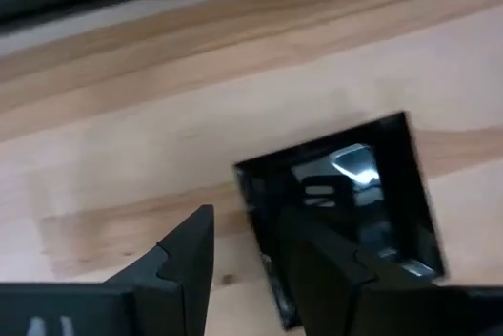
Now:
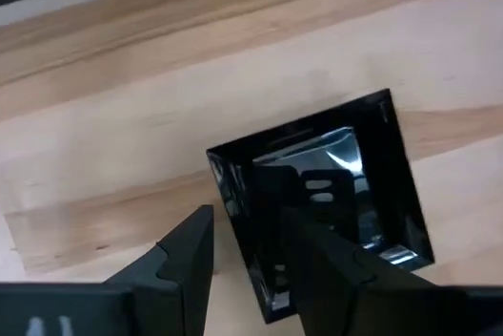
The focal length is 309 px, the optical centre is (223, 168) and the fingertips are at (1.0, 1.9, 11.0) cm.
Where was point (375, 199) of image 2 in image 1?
[391, 213]
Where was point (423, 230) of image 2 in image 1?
[438, 245]
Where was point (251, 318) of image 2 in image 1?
[270, 325]
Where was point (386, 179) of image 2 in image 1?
[401, 195]
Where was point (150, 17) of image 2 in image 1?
[180, 38]
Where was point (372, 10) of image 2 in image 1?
[388, 36]
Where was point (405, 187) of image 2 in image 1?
[418, 202]
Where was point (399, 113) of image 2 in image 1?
[414, 132]
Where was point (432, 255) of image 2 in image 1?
[442, 268]
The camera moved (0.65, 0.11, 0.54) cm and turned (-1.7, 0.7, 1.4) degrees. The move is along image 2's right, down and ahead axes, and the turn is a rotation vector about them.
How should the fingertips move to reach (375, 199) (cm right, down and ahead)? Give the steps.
In image 1: (391, 213)
Lens distortion: small, but the parallax is too slight for a reliable depth
Depth ≈ 10.2 cm
Right of the camera = (x - centre x) * depth / focal length = (375 - 223) * 10.2 / 309 = 5.0 cm
Down from the camera = (y - centre y) * depth / focal length = (199 - 168) * 10.2 / 309 = 1.0 cm
From the fingertips = (right, down, depth) - fingertips = (5.0, 1.0, 10.2) - (1.0, 1.9, 11.0) = (4.0, -0.9, -0.8) cm
Between the fingers? maybe
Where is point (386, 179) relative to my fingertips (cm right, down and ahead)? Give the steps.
In image 1: (401, 195)
Lens distortion: small
Without the rotation = (401, 195) rotated by (1.7, -0.7, -1.4) degrees = (396, 181)
Shift in x = 396 - 386 = 10 px
Pixels from centre = 396 - 223 = 173 px
Depth = (focal length * move right - pixels from centre * move ahead) / shift = (309 * 0.65 - 173 * 0.54) / 10 = (200.85 - 93.42) / 10 = 107.43 / 10 = 10.7 cm
Right of the camera = (x - centre x) * depth / focal length = (386 - 223) * 10.7 / 309 = 5.6 cm
Down from the camera = (y - centre y) * depth / focal length = (179 - 168) * 10.7 / 309 = 0.4 cm
From the fingertips = (right, down, depth) - fingertips = (5.6, 0.4, 10.7) - (1.0, 1.9, 11.0) = (4.6, -1.5, -0.3) cm
Between the fingers? maybe
